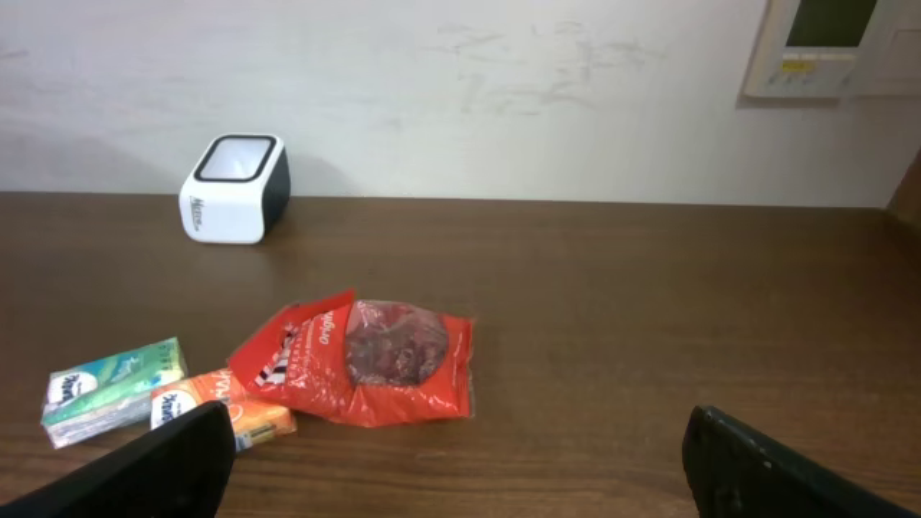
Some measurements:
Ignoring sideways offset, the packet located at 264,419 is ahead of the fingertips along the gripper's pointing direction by 14.1 cm.
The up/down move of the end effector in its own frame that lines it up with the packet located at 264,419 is 13.3 cm down.
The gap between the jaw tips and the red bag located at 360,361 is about 22.5 cm.
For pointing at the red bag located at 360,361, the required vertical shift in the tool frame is down.
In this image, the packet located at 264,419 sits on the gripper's left.
